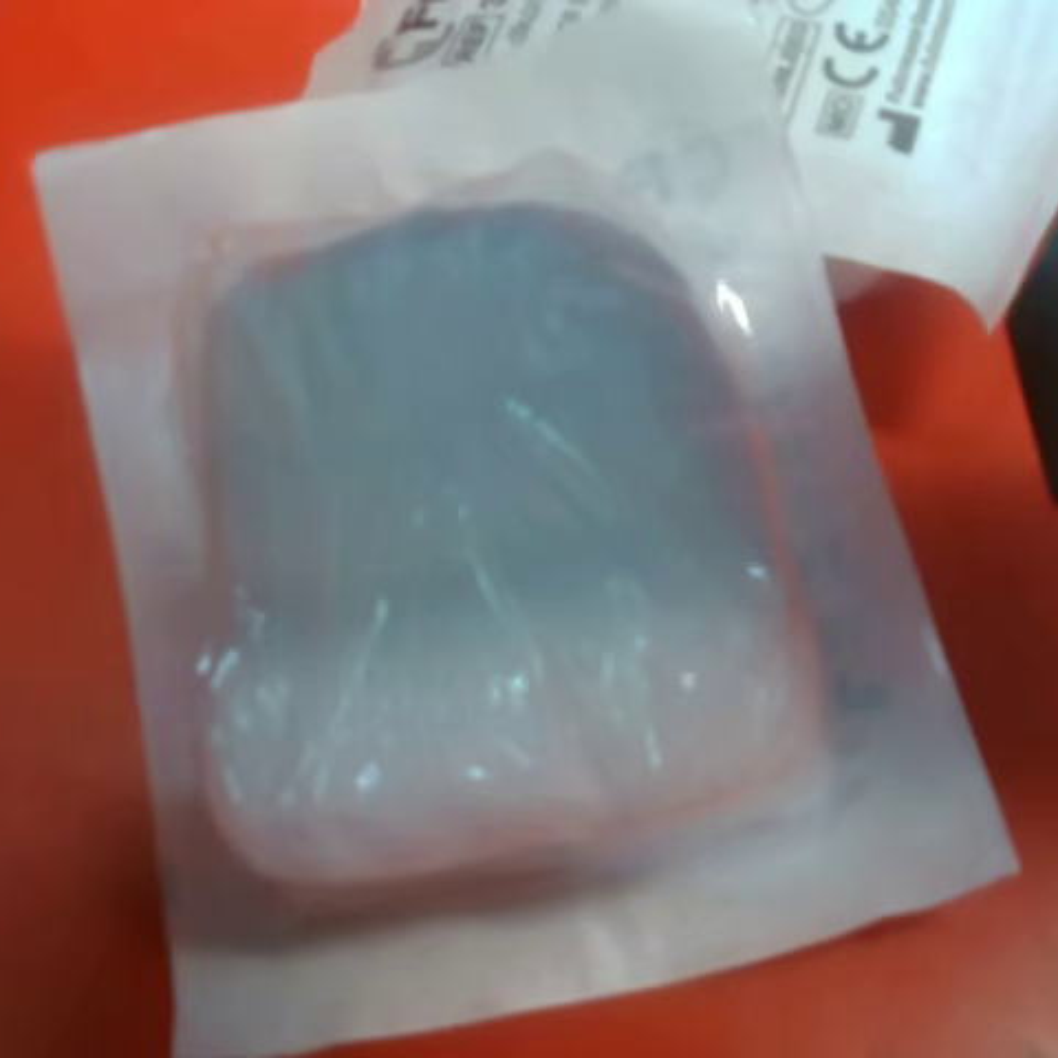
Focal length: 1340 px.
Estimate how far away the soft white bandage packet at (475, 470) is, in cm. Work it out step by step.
True span ≈ 8.7 cm
Edges: (383, 93), (605, 994)
Apparent span = √((605 - 383)² + (994 - 93)²) = 928 px
Distance from the camera = focal length × true span / apparent span = 1340 × 8.7 / 928 = 12.6 cm
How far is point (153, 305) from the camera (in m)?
0.130
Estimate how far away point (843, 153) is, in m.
0.126
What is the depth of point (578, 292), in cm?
9.9
